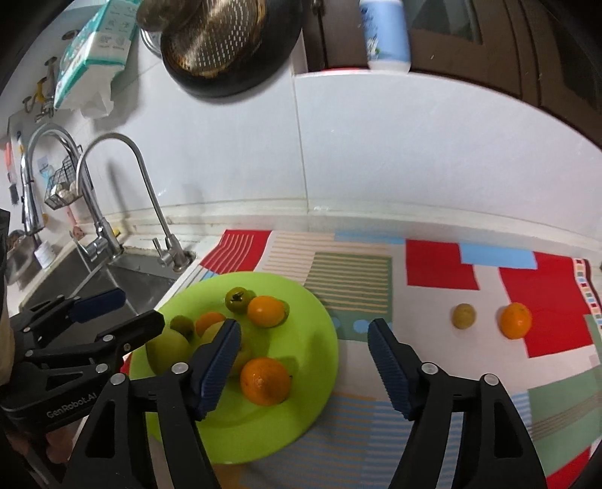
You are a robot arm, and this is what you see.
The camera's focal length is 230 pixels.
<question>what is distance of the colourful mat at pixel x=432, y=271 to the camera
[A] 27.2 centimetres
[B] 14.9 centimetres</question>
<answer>[A] 27.2 centimetres</answer>
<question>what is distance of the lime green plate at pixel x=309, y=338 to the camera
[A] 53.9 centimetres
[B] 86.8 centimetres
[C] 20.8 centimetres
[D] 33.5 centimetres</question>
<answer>[C] 20.8 centimetres</answer>
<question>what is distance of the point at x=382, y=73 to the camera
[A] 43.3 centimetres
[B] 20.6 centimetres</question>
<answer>[B] 20.6 centimetres</answer>
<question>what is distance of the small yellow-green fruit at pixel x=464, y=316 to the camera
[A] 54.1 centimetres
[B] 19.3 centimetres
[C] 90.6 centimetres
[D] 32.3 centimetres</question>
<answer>[B] 19.3 centimetres</answer>
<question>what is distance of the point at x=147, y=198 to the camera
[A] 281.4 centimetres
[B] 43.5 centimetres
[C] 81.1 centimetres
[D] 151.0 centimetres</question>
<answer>[B] 43.5 centimetres</answer>
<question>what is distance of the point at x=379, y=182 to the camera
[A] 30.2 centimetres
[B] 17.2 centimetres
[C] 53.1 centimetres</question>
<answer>[A] 30.2 centimetres</answer>
